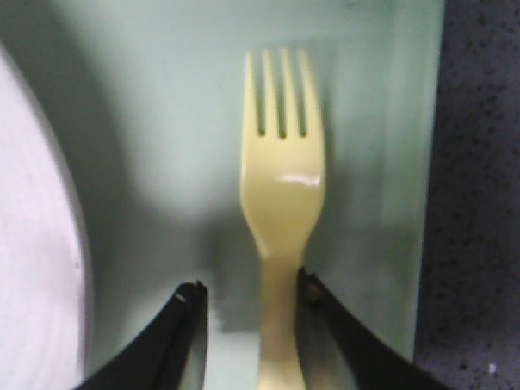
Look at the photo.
Q1. If I want the jaws centered on the plate at <29, 325> vertically in the wrist view, how far up or down do I go, in cm? Return JSON. Positive means up.
A1. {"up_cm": -2.0}

Q2. How far does the hand have to reach forward to get level with the plate at <29, 325>, in cm? Return JSON.
A2. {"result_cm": 2.1}

Q3. Could you estimate how far the fork is from the fingertips of the gripper, in cm? Return JSON.
A3. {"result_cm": 4.4}

Q4. Which side would I find the plate at <29, 325> on relative to my fingers, left or right? Return JSON.
A4. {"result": "left"}

